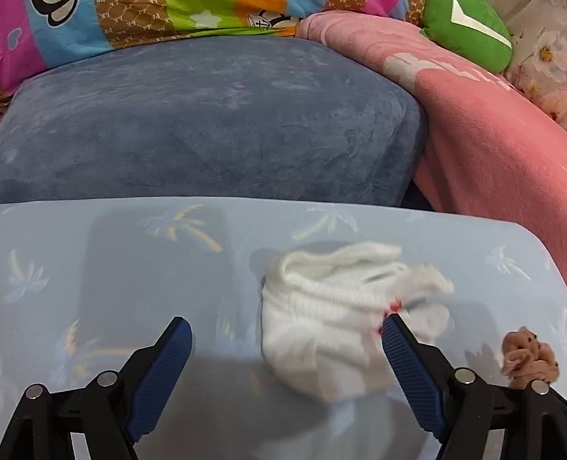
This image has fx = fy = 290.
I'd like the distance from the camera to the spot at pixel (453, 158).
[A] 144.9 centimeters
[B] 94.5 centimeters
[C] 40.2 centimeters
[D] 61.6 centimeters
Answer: C
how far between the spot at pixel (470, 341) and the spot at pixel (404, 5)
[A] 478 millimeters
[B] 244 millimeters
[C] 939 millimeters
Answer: C
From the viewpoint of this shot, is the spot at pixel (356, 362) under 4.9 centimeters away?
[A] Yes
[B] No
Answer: B
